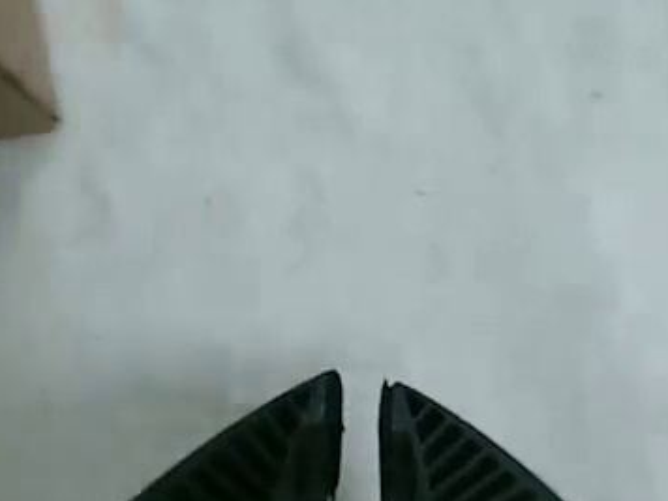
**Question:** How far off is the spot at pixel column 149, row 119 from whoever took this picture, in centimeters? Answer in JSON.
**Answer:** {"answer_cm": 18.8}

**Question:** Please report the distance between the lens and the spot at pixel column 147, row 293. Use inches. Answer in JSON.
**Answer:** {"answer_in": 7.1}

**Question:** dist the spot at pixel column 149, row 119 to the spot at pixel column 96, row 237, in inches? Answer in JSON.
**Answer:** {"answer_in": 1.1}

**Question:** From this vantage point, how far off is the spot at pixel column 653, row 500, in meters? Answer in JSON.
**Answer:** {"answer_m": 0.175}

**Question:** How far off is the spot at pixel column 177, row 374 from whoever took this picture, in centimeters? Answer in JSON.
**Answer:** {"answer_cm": 17.8}

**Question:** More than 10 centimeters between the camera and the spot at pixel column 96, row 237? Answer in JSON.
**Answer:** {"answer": true}

